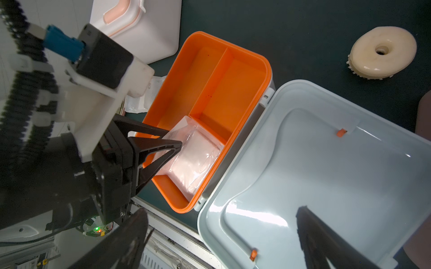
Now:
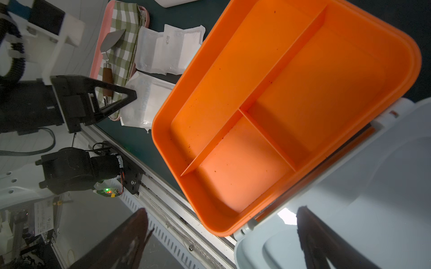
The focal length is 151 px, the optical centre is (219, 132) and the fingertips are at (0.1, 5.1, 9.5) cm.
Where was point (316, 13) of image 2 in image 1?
[223, 52]
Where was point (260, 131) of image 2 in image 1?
[205, 128]
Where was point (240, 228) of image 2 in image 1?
[197, 201]
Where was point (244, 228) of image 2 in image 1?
[200, 199]
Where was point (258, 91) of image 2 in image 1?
[202, 104]
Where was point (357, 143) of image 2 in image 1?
[258, 120]
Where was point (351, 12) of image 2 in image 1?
[238, 49]
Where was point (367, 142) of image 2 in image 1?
[261, 118]
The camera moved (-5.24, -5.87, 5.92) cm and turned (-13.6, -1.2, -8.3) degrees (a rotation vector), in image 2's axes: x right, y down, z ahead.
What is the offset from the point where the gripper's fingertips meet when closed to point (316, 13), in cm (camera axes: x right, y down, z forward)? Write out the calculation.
Match in image 1: (223, 52)
Lens distortion: small
With the camera's turn undone = (223, 52) rotated by (13.6, 1.2, 8.3) degrees = (244, 0)
Parallax in x = 244 - 316 = -72 px
Pixels from centre = 244 - 219 = 25 px
Depth = (focal length · move right - pixels from centre · move ahead) / parallax = (151 · (-5.24) - 25 · 5.92) / (-72) = (-791.24 - 148) / (-72) = -939.24 / (-72) = 13.0 cm
Right of the camera ≈ 8.3 cm
Down from the camera ≈ -9.5 cm
Offset = (right, down, depth) - fingertips = (8.3, -9.5, 13.0) - (0.1, 5.1, 9.5) = (8.2, -14.6, 3.5) cm
Between the fingers? no
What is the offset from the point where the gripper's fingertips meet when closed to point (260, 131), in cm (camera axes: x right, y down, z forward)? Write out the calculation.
Match in image 1: (205, 128)
Lens distortion: small
With the camera's turn undone = (205, 128) rotated by (13.6, 1.2, 8.3) degrees = (211, 90)
Parallax in x = 211 - 260 = -49 px
Pixels from centre = 211 - 219 = -8 px
Depth = (focal length · move right - pixels from centre · move ahead) / parallax = (151 · (-5.24) - (-8) · 5.92) / (-49) = (-791.24 - (-47.36)) / (-49) = -743.88 / (-49) = 15.2 cm
Right of the camera = (x - centre x) · depth / focal length = (260 - 219) · 15.2 / 151 = 4.1 cm
Down from the camera = (y - centre y) · depth / focal length = (131 - 132) · 15.2 / 151 = -0.1 cm
Offset = (right, down, depth) - fingertips = (4.1, -0.1, 15.2) - (0.1, 5.1, 9.5) = (4.0, -5.2, 5.7) cm
Between the fingers? no
